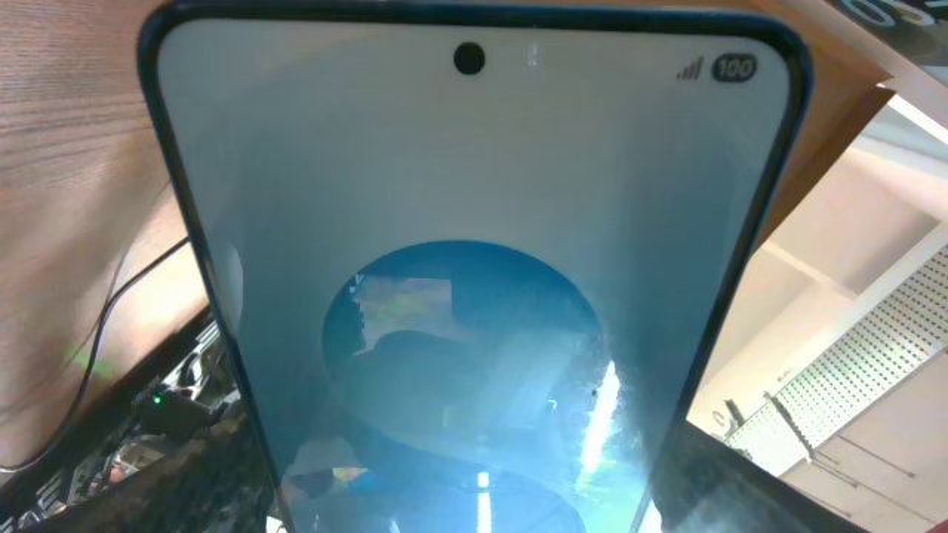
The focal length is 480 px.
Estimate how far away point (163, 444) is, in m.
0.508
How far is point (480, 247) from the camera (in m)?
0.065
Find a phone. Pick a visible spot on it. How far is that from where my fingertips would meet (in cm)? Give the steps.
Where the fingertips would meet: at (469, 437), depth ~ 9.5 cm
Phone: at (476, 175), depth ~ 6.0 cm
Forward = object depth - fingertip depth = 6.0 - 9.5 = -3.5 cm
Right of the fingertips ~ 0.1 cm
Down from the fingertips ~ -4.5 cm
Distance = sqrt(forward**2 + right**2 + down**2) = sqrt((-3.5)**2 + 0.1**2 + (-4.5)**2) = 5.7 cm
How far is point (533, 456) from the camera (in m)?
0.085
